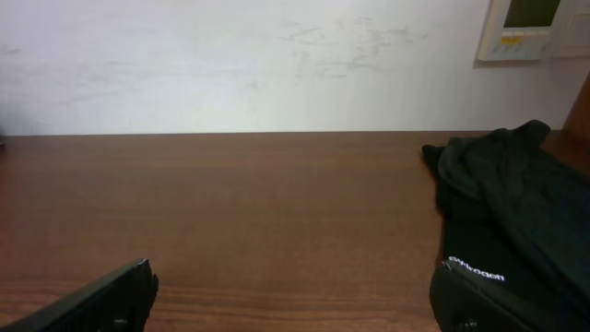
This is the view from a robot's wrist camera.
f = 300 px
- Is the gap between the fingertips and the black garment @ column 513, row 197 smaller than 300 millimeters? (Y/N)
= N
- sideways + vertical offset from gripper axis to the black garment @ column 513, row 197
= right: 278 millimeters; down: 123 millimeters
